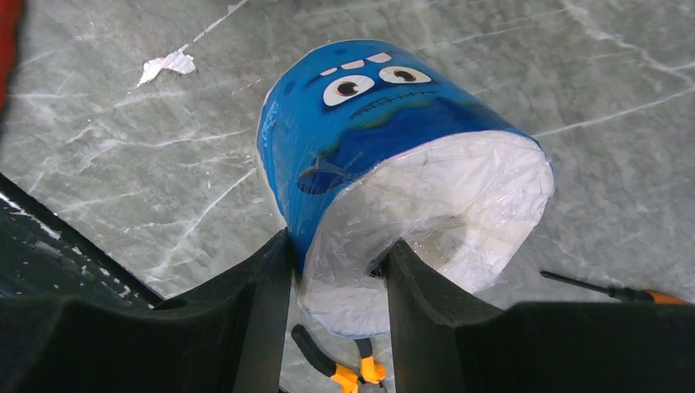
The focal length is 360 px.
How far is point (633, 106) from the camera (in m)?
0.259
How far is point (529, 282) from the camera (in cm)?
32.0
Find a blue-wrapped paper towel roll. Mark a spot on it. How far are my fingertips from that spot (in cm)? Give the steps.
Where the fingertips would meet: pixel (340, 239), depth ≈ 14.9 cm
Blue-wrapped paper towel roll: pixel (394, 160), depth ≈ 10.6 cm
Ahead = object depth - fingertip depth = 10.6 - 14.9 = -4.3 cm
Right of the fingertips ≈ 1.8 cm
Down from the fingertips ≈ -2.9 cm
Distance = sqrt(ahead^2 + right^2 + down^2) = sqrt((-4.3)^2 + 1.8^2 + (-2.9)^2) = 5.5 cm
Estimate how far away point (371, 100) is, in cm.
12.9
